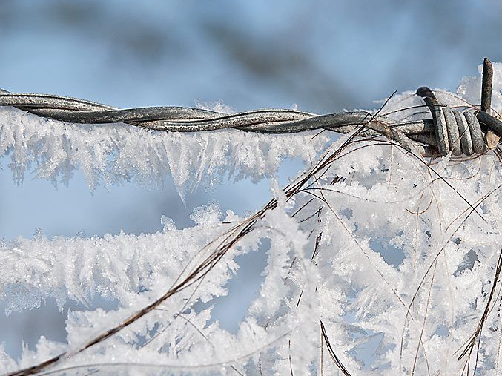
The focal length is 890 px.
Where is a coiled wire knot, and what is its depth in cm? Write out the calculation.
Position in the image: (454, 127)
Endpoints: (418, 88), (479, 153)
Apparent size = sqrt((479 - 418)^2 + (153 - 88)^2) = 89 px
Physical size: about 1.5 cm
Depth = focal length * physical size / apparent size = 890 * 1.5 / 89 = 15.0 cm
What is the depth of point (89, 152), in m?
0.148
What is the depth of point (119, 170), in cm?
14.9
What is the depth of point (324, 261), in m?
0.149
